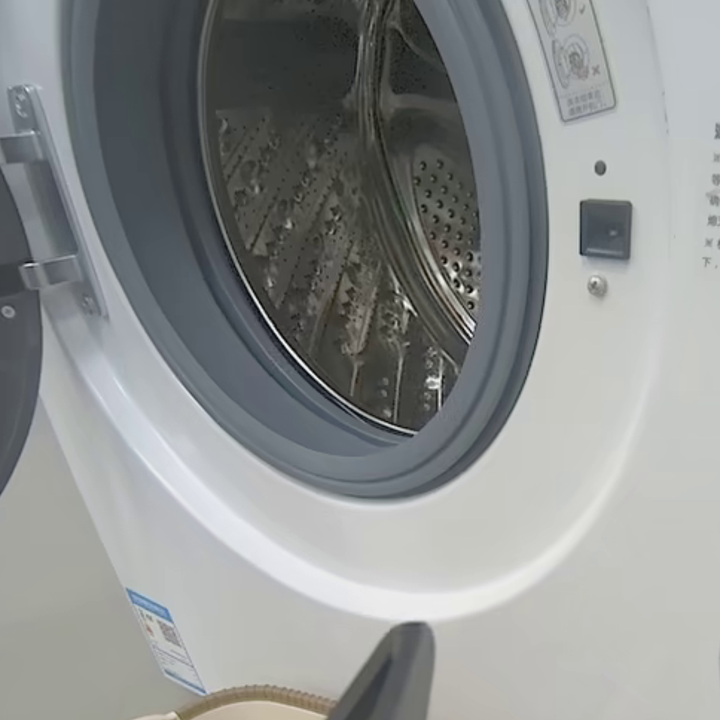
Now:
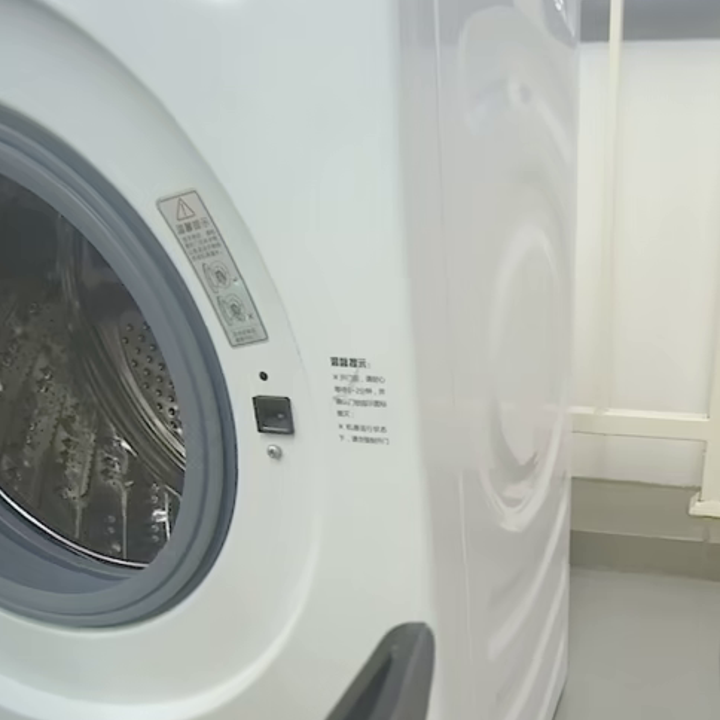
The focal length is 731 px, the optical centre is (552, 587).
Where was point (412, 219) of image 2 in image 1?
out of view
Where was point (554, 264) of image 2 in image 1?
out of view
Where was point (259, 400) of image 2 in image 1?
[588, 207]
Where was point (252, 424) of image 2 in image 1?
[573, 243]
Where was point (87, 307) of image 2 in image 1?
[382, 140]
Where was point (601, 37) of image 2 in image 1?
out of view
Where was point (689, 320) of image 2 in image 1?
out of view
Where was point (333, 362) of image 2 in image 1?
out of view
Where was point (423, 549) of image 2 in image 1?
out of view
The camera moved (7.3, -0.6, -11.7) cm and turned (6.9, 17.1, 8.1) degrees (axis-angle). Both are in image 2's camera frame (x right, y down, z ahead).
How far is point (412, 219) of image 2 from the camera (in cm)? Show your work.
Match in image 1: out of view, so can't triangulate
Depth ≈ 34.8 cm
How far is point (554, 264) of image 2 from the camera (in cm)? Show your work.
Match in image 1: out of view, so can't triangulate
Depth ≈ 64.1 cm
